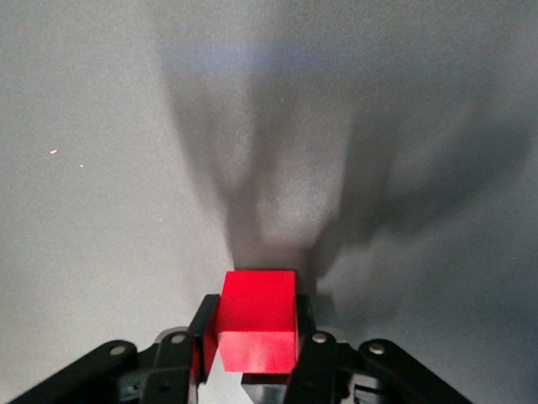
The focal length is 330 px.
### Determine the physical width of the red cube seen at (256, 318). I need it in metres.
0.034 m

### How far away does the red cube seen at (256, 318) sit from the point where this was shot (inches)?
5.6 in

